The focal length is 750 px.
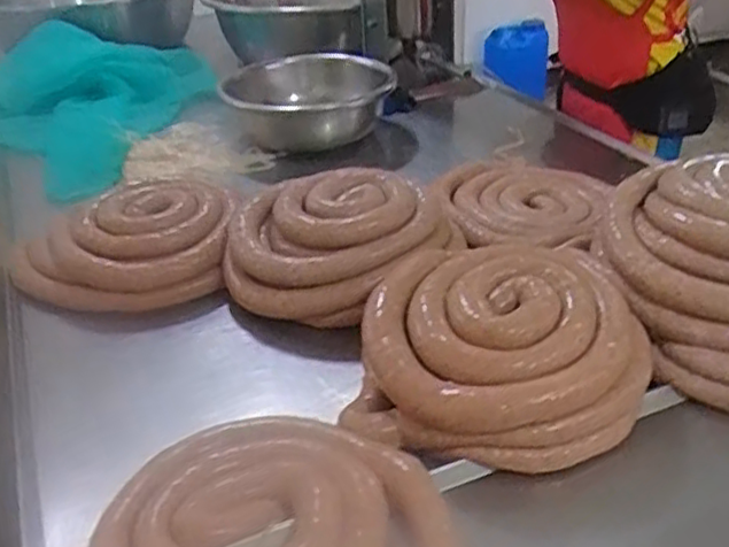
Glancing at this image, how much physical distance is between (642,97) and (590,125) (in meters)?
0.111

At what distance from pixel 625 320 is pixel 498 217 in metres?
0.386

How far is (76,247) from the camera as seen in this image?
3.368 feet

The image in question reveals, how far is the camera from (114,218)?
103.0cm

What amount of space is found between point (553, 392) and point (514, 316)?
0.094 m

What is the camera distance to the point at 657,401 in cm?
78.4

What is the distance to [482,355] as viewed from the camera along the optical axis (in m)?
0.716

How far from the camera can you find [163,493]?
0.668 meters

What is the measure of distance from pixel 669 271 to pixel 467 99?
942 mm

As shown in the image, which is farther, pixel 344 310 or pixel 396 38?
pixel 396 38

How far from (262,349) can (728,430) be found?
519 millimetres

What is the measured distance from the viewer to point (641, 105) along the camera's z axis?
1.360 metres

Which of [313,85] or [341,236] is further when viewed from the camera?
[313,85]

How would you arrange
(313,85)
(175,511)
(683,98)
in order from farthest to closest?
(313,85), (683,98), (175,511)

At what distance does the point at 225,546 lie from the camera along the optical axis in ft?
2.042

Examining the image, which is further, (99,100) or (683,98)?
(99,100)

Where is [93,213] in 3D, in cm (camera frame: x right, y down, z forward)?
(-37.8, -8.4, 104.9)

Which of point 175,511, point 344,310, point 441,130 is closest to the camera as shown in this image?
point 175,511

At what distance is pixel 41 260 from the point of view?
1064 millimetres

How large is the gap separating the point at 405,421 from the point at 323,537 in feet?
0.474

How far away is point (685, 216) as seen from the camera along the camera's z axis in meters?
0.823

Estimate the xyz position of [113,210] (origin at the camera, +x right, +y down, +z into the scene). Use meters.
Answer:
(-0.353, -0.088, 1.054)

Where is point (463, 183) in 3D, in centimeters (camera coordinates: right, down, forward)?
(16.1, -14.7, 122.2)
